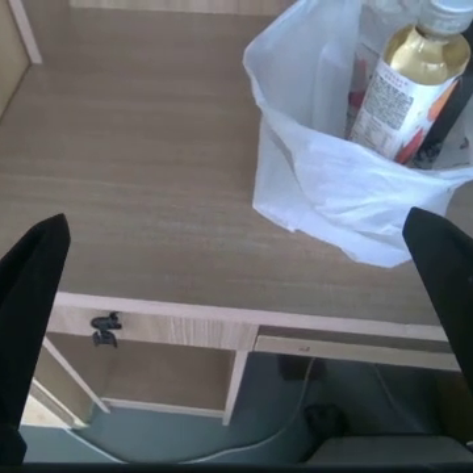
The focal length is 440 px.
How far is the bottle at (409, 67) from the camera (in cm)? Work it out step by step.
True size ~ 6.5 cm
Edge pixels: (382, 54), (452, 89)
Size in pixels = sqrt((452 - 382)**2 + (89 - 54)**2) = 78 px
Distance from the camera = focal length * true size / size in pixels = 440 * 6.5 / 78 = 36.7 cm
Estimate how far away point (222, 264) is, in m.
0.391
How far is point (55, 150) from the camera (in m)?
0.473
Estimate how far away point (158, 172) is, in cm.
45.3
